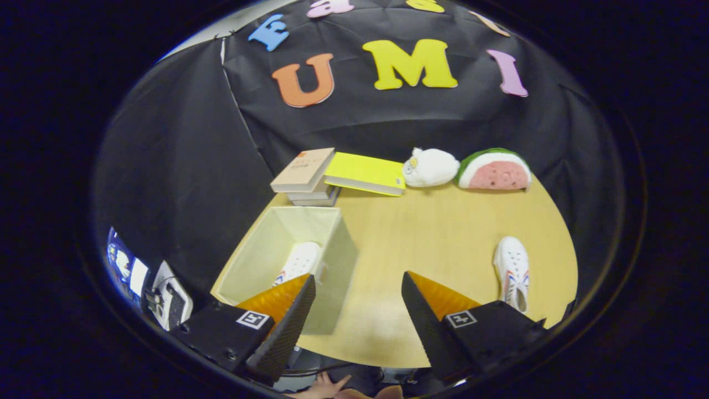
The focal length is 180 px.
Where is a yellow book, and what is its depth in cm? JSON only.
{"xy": [358, 172], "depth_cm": 56.8}
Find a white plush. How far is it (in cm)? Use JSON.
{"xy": [432, 167], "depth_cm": 51.9}
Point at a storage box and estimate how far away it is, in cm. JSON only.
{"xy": [291, 225], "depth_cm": 41.6}
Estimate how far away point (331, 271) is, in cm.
29.5
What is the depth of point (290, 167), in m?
0.632
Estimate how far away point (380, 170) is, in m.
0.590
